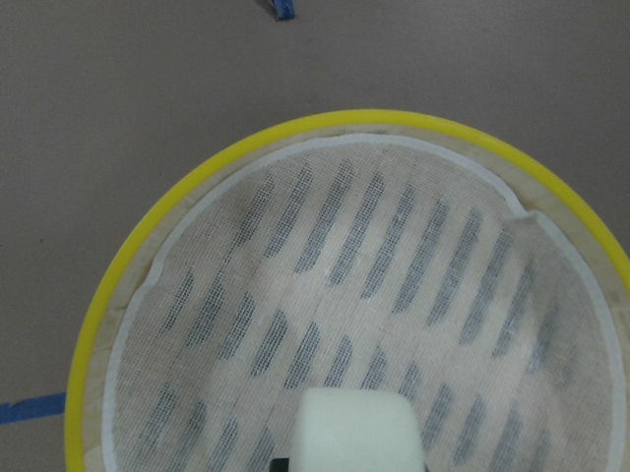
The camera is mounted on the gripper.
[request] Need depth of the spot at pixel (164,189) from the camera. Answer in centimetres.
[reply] 23.4 cm
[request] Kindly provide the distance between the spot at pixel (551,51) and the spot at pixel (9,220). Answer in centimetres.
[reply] 29.8 cm
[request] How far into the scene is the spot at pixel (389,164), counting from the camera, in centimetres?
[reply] 20.4 cm
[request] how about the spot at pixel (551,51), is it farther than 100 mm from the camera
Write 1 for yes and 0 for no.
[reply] 1
